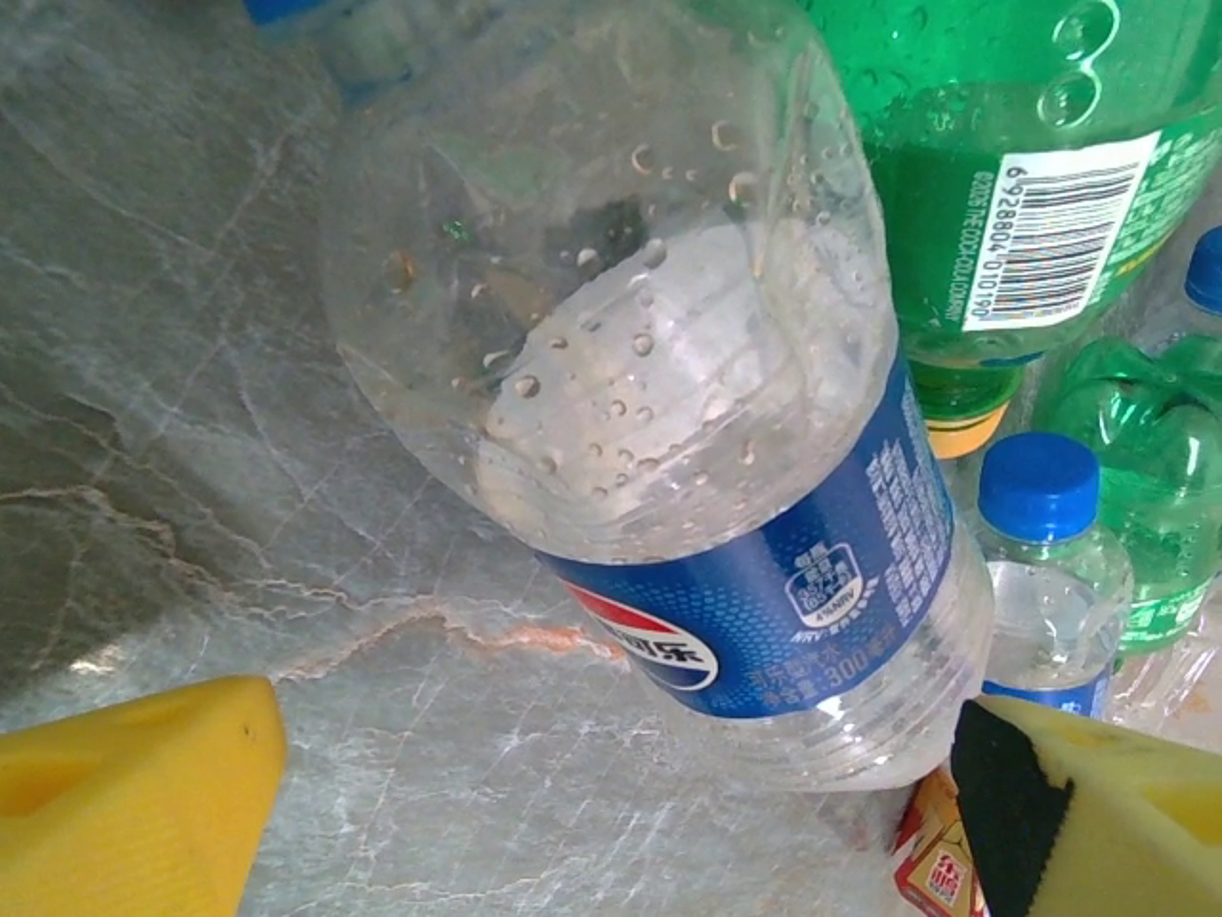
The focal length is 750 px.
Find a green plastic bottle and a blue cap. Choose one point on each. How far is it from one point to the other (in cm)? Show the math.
Green plastic bottle: pixel (1041, 134), depth ≈ 8.6 cm
Blue cap: pixel (1037, 476), depth ≈ 20.9 cm
Difference across the image ≈ 8.3 cm
Depth difference = 20.9 - 8.6 = 12.3 cm
Total distance = √(difference across the image² + depth difference²) = √(8.3² + 12.3²) = 14.8 cm
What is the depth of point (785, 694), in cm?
9.8
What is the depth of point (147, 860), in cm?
7.2
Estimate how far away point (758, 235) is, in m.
0.064
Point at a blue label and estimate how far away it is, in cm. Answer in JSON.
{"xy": [760, 625], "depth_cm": 8.7}
